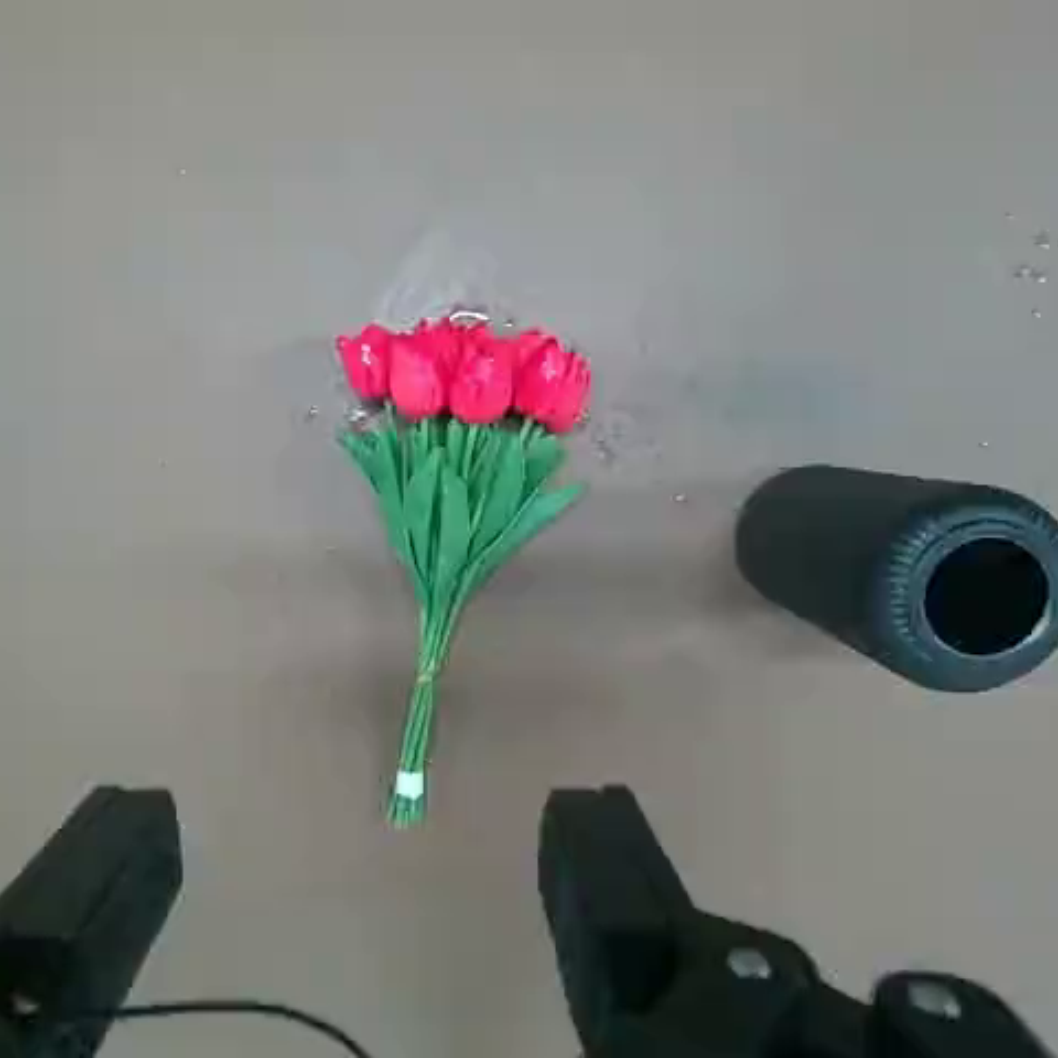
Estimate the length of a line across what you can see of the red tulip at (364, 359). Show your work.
Actual span ~ 4.3 cm
Opposite edges: (364, 329), (364, 400)
Apparent span = 400 - 329 = 71 px
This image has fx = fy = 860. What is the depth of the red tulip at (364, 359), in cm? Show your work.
Depth = focal length * actual span / apparent span = 860 * 4.3 / 71 = 52.1 cm
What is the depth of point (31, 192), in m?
0.55
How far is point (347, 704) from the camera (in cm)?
58.4
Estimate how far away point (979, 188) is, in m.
0.53
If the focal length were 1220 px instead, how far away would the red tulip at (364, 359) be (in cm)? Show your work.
Depth = focal length * actual span / apparent span = 1220 * 4.3 / 71 = 73.9 cm
